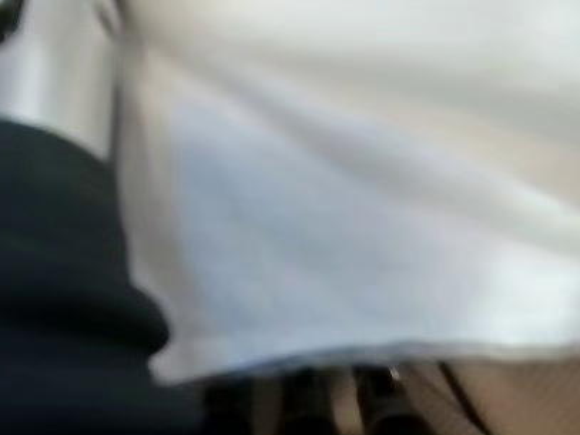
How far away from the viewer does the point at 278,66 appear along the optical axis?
0.111 m

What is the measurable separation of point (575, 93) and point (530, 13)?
21mm

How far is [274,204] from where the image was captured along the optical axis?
0.114 meters

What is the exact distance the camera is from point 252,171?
11.4 cm

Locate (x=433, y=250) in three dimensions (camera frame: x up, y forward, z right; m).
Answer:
(-0.009, 0.117, 0.036)

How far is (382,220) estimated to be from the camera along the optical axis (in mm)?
117

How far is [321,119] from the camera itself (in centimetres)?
11.2

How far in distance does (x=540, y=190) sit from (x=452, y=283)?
31 millimetres

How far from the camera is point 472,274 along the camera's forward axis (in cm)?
11.8

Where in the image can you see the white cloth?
(399, 206)

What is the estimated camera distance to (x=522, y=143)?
0.383 feet

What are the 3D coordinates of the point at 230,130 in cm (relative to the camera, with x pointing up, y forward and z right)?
(2.2, 11.3, -1.6)

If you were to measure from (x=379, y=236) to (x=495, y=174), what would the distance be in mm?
31

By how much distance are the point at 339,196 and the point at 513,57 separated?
0.051m

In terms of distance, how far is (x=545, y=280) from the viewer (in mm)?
120
